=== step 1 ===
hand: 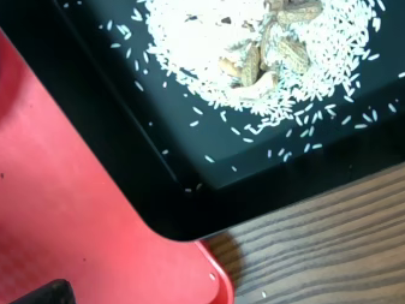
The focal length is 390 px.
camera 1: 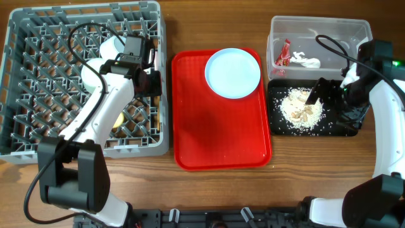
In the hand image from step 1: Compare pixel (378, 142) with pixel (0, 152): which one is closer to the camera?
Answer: pixel (378, 142)
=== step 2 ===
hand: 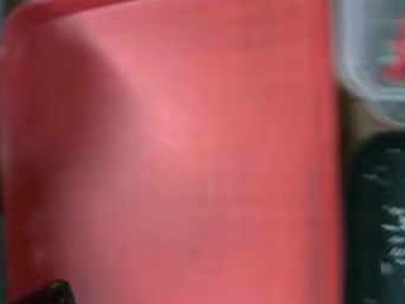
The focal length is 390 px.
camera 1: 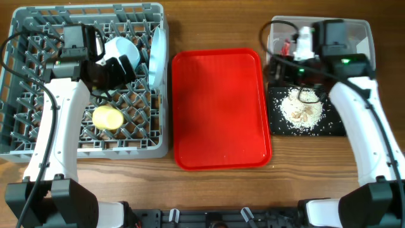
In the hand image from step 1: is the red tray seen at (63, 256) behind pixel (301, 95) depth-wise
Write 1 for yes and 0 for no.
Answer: 1
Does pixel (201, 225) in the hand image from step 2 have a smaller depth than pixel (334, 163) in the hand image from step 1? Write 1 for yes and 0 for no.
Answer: 0
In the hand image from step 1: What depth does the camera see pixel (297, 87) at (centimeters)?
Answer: approximately 22.2 centimetres
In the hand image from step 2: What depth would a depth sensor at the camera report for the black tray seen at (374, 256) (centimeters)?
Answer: approximately 24.7 centimetres
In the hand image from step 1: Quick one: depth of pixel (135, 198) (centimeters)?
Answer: approximately 24.8 centimetres
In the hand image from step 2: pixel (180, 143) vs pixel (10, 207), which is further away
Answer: pixel (10, 207)
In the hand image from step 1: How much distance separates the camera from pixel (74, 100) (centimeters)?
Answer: approximately 23.8 centimetres
